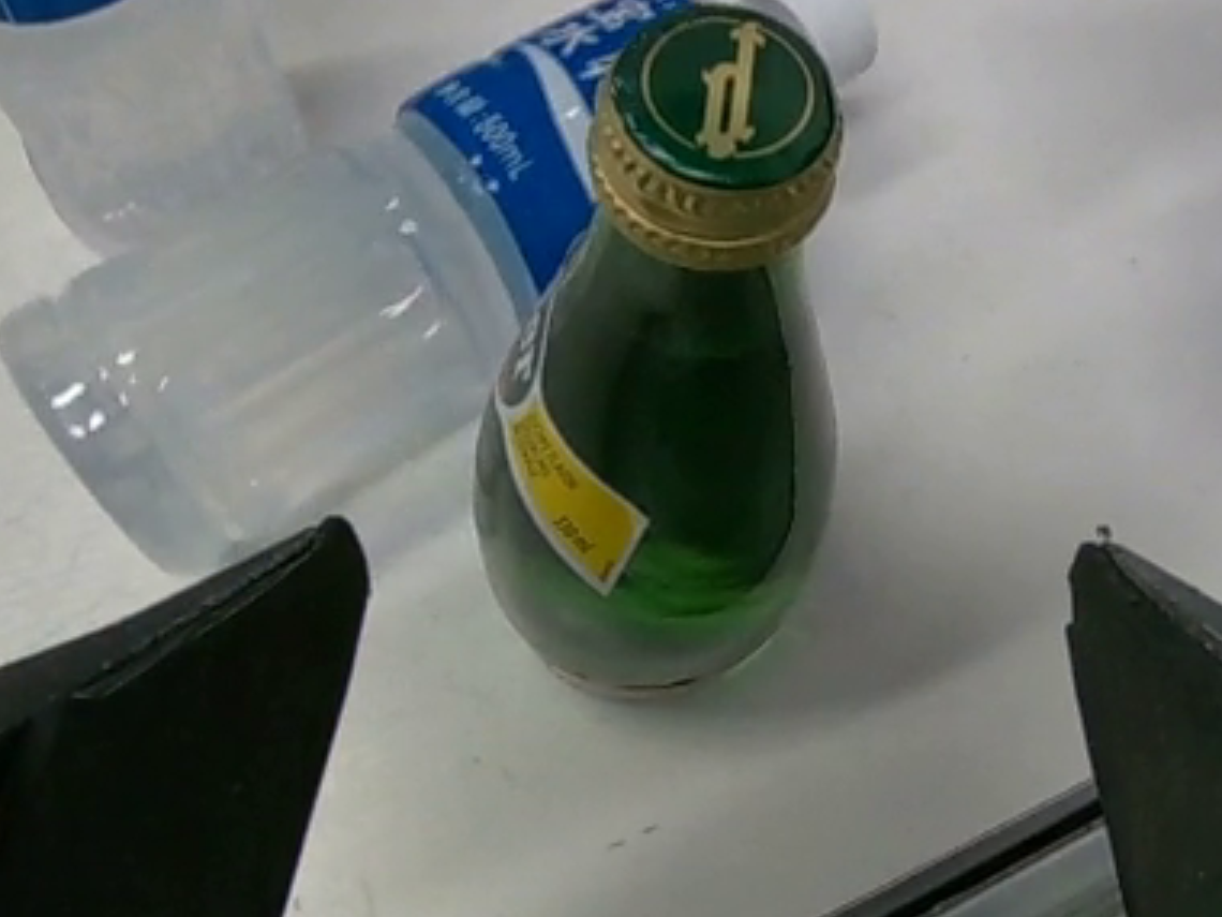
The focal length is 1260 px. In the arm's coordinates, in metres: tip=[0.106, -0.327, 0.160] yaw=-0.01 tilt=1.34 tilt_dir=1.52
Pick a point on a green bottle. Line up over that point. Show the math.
Green bottle: pixel (654, 474)
Spot straight below the gripper: (609, 785)
Gap right in the picture ≈ -0.004 m
Gap up in the picture ≈ 0.024 m
Picture right, in the arm's axes = (cos(yaw), sin(yaw)) = (cos(-0.01), sin(-0.01)) = (1.000, -0.010)
Picture up, in the arm's axes = (-sin(yaw), cos(yaw)) = (0.010, 1.000)
Move = gap right * picture right + gap up * picture up = -0.004 * (1.000, -0.010) + 0.024 * (0.010, 1.000) = (-0.004, 0.024) m
Goal = tip + move = (0.106, -0.327) + (-0.004, 0.024) = (0.102, -0.303) m
Length of the move = sqrt((-0.004)^2 + 0.024^2) = 0.024 m
Already lined up (within 0.02 m)? 0.024 >= 0.02, so no
